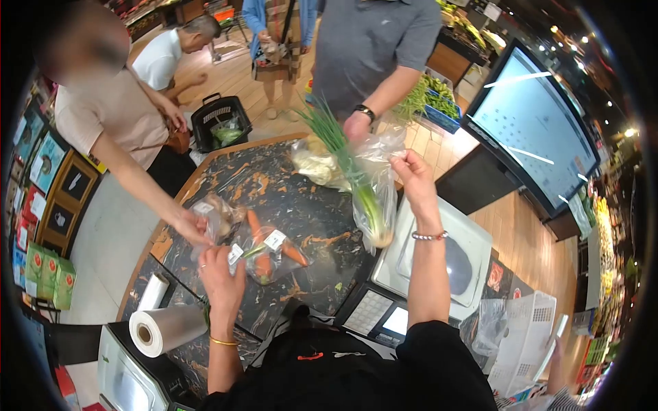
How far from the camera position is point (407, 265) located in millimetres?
442

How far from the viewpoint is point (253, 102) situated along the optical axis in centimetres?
181.6

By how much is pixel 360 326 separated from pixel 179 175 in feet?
5.027

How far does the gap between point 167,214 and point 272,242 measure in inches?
10.66

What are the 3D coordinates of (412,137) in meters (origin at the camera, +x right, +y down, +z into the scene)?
(0.864, -0.795, 1.944)

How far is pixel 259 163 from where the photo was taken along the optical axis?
652mm

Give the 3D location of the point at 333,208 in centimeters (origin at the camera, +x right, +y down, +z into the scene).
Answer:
(1.6, -2.1, 64.4)

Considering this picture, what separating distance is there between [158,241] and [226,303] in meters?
0.427

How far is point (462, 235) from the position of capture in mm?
504

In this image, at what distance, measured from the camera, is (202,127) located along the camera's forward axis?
4.190 feet

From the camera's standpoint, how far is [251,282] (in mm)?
526

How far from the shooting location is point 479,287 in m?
0.464

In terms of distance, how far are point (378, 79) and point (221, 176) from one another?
0.624 metres

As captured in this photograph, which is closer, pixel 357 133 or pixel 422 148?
pixel 357 133

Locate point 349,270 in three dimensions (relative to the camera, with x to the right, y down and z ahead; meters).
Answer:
(0.061, 0.158, 0.584)

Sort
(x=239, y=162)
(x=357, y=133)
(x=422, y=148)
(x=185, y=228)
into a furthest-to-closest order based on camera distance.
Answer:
(x=422, y=148) > (x=239, y=162) > (x=357, y=133) > (x=185, y=228)

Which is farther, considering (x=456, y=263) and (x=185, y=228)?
(x=456, y=263)

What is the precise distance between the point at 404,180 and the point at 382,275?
0.219m

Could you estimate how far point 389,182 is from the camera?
1.193 ft

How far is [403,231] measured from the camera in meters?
0.470

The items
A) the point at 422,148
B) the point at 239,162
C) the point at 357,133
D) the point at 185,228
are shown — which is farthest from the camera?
the point at 422,148

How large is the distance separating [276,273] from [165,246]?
378 mm

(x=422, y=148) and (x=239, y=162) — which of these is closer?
(x=239, y=162)
